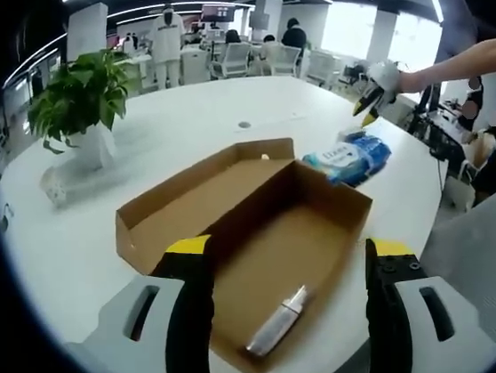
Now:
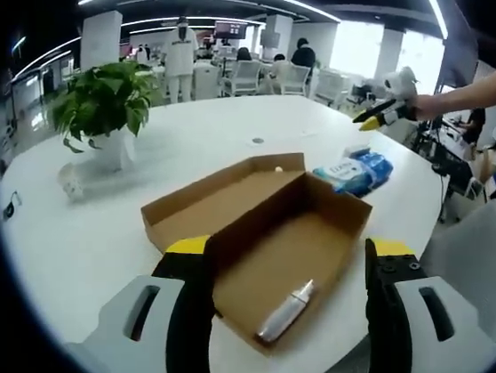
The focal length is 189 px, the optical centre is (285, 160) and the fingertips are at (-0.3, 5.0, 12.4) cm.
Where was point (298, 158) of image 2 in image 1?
[286, 143]
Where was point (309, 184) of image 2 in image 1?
[300, 174]
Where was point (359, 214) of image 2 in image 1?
[358, 207]
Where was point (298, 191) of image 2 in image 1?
[288, 182]
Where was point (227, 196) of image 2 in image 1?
[212, 188]
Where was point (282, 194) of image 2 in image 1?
[270, 185]
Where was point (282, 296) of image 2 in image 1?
[273, 303]
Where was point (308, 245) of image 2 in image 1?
[300, 242]
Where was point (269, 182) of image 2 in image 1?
[256, 172]
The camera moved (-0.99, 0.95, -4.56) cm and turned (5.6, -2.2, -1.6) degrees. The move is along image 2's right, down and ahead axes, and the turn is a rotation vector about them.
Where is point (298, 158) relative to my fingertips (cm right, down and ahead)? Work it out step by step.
Match in image 1: (286, 143)
Lens distortion: small
With the camera's turn undone = (286, 143) rotated by (-5.6, 2.2, 1.6) degrees = (293, 162)
Disparity in x = 293 - 298 = -5 px, too small to triangulate
Estimated depth ≈ 38.5 cm
Right of the camera = (x - centre x) × depth / focal length = (298 - 285) × 38.5 / 189 = 2.6 cm
Down from the camera = (y - centre y) × depth / focal length = (158 - 160) × 38.5 / 189 = -0.4 cm
Offset = (right, down, depth) - fingertips = (2.6, -0.4, 38.5) - (-0.3, 5.0, 12.4) = (2.9, -5.4, 26.1) cm
Between the fingers? no
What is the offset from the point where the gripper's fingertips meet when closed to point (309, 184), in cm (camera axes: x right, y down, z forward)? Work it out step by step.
Match in image 1: (300, 174)
Lens distortion: small
With the camera's turn undone = (300, 174) rotated by (-5.6, 2.2, 1.6) degrees = (307, 193)
Disparity in y = 193 - 184 = 9 px, too small to triangulate
Estimated depth ≈ 37.6 cm
Right of the camera ≈ 4.9 cm
Down from the camera ≈ 5.0 cm
Offset = (right, down, depth) - fingertips = (4.9, 5.0, 37.6) - (-0.3, 5.0, 12.4) = (5.2, 0.0, 25.2) cm
Between the fingers? no
